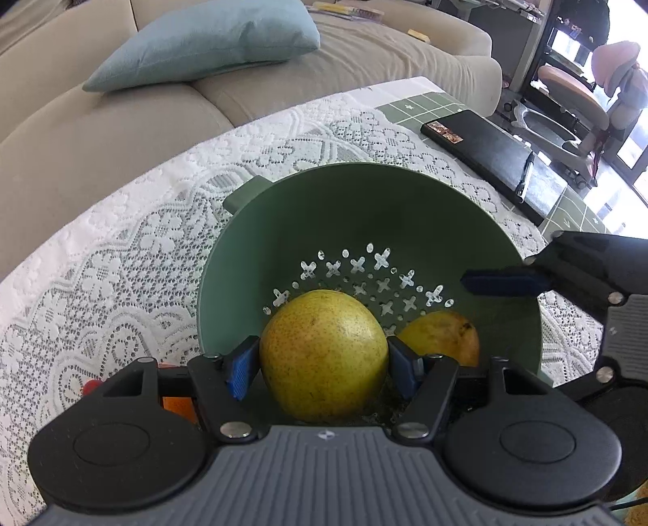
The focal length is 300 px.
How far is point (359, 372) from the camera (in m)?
0.118
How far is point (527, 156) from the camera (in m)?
0.357
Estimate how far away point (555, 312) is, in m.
0.241
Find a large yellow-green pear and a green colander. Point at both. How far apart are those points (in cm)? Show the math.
Large yellow-green pear: at (324, 352), depth: about 11.7 cm
Green colander: at (365, 202), depth: about 21.6 cm
Difference in the image plane: about 8.7 cm
Depth difference = 21.6 - 11.7 = 9.9 cm
Straight-line distance = sqrt(difference in the image plane^2 + depth difference^2) = sqrt(8.7^2 + 9.9^2) = 13.2 cm
